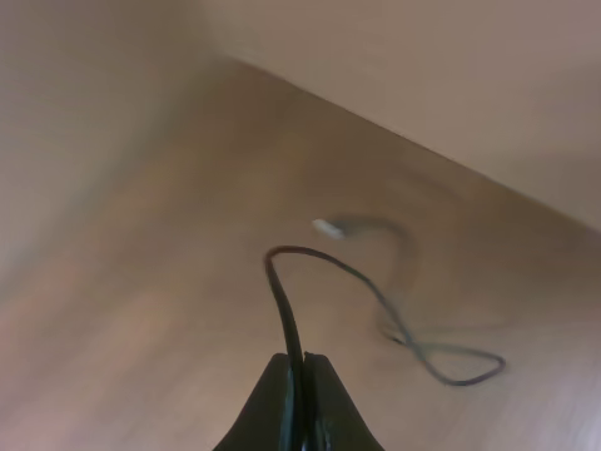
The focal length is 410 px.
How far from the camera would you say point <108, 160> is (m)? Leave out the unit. 0.519
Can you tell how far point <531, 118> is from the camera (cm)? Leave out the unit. 33.8
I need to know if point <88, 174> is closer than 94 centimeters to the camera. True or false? True.
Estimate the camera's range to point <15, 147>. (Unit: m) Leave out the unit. 0.419
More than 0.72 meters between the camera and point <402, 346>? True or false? False.
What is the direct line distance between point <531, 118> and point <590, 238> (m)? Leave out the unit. 0.153
